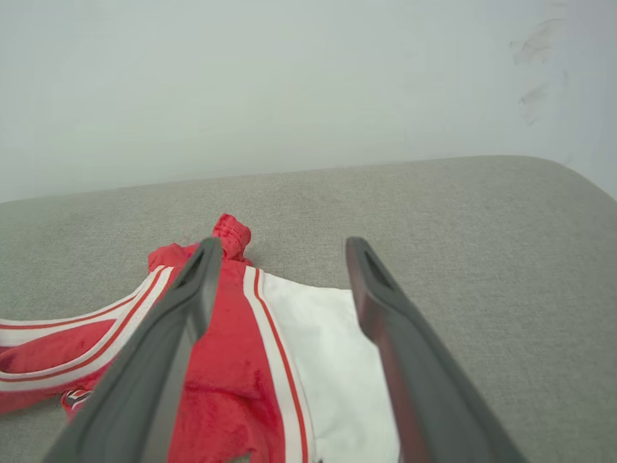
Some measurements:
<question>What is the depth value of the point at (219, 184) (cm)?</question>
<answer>~47.9 cm</answer>
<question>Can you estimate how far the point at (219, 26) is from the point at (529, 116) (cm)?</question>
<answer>~58.4 cm</answer>
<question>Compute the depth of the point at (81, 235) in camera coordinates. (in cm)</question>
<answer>~39.3 cm</answer>
